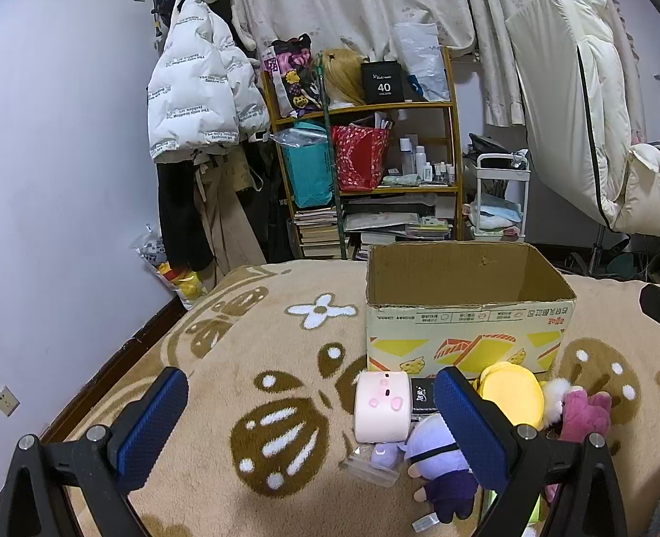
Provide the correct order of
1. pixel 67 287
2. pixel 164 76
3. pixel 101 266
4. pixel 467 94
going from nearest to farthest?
pixel 164 76 → pixel 67 287 → pixel 101 266 → pixel 467 94

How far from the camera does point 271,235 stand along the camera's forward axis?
1281 millimetres

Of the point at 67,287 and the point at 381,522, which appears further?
the point at 67,287

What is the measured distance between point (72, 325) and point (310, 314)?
0.990 metres

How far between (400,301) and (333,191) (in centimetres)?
75.3

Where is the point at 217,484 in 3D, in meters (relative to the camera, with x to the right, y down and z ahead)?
(-0.111, 0.218, 0.221)

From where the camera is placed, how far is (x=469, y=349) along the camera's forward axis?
278mm

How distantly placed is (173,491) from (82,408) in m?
0.985

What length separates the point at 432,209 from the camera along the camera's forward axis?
1143 millimetres

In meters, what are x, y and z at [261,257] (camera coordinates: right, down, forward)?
(-0.287, -0.048, 1.207)

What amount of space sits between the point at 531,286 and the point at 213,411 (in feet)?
1.508

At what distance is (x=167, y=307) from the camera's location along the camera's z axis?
1.207m

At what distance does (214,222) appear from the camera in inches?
43.75

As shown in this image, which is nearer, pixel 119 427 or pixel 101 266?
pixel 119 427

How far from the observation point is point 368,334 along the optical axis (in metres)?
0.284

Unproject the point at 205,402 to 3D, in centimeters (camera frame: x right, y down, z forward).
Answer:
(-15.5, 16.8, 31.6)

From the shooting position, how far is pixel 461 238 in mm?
1079

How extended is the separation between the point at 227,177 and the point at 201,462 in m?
1.048

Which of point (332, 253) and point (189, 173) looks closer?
point (189, 173)

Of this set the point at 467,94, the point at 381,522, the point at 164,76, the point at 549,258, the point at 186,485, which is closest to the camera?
the point at 381,522

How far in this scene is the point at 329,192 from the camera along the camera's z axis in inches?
42.75

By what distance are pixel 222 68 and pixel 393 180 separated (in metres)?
0.757

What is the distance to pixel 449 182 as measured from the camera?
104.4cm
